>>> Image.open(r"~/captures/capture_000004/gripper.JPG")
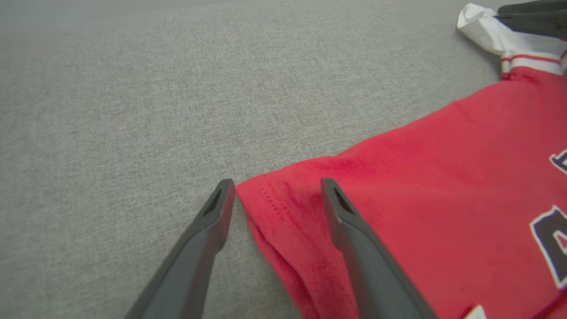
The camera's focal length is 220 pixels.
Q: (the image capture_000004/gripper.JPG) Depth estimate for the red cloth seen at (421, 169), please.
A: 5.3 inches
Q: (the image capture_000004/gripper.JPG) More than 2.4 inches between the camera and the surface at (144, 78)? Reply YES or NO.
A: YES
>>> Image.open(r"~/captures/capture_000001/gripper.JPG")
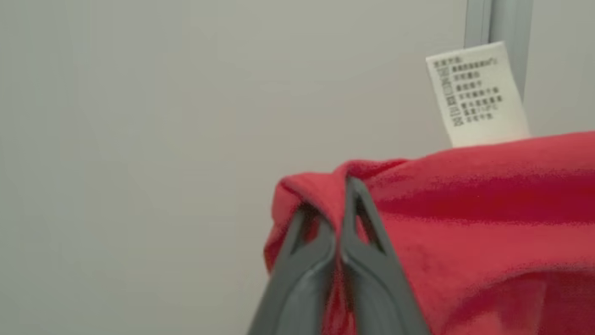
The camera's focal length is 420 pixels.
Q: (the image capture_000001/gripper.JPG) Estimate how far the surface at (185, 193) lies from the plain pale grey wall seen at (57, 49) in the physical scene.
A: 6.0 inches
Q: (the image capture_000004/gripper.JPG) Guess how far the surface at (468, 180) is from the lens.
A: 5.3 inches
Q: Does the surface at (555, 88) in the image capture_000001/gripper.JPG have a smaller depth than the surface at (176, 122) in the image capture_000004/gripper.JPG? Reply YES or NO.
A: NO
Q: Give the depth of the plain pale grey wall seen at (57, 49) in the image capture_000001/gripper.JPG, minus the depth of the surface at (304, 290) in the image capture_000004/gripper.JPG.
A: 9.5 inches
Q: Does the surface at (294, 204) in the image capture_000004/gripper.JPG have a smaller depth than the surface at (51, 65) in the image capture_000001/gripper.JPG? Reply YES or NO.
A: YES
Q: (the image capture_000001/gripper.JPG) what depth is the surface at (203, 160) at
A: 14.9 inches
